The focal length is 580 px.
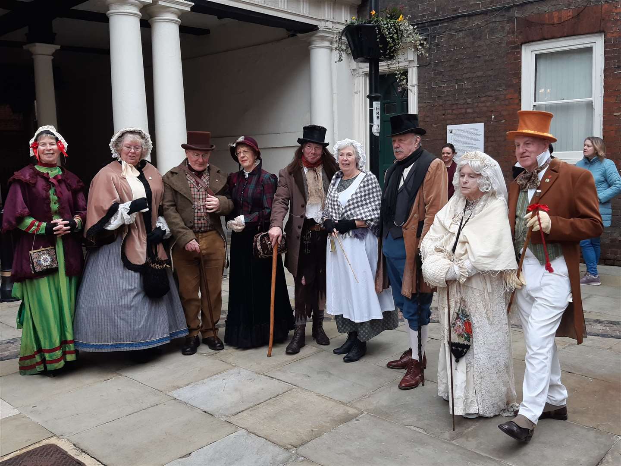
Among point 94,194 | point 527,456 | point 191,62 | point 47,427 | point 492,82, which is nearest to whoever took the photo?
point 527,456

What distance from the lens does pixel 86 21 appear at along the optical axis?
10.6 m

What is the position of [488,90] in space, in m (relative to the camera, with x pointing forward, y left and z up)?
(9.03, -2.77, 2.21)

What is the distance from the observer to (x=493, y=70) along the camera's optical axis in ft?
29.4

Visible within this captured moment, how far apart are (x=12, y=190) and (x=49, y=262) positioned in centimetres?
63

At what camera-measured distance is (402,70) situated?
32.4 feet

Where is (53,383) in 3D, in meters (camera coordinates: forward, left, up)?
(4.56, 2.01, -1.18)

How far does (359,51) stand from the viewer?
6.17m

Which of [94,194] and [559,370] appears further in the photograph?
[94,194]

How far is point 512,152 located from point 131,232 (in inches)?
248

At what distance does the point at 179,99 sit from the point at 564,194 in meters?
5.69

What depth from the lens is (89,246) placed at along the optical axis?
4.75 meters

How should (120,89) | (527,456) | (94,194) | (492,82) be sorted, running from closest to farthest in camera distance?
(527,456), (94,194), (120,89), (492,82)

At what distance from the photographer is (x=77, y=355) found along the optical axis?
482cm

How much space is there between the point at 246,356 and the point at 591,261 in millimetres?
4715

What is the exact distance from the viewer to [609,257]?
8312 mm

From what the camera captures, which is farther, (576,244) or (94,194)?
(94,194)

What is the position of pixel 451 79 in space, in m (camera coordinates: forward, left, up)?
(9.37, -2.27, 2.47)

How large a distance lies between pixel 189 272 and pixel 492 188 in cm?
282

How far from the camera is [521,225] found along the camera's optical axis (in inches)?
139

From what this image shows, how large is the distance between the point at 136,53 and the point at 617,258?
23.2ft

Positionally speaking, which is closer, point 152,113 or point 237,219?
point 237,219

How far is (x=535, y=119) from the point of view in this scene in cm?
338
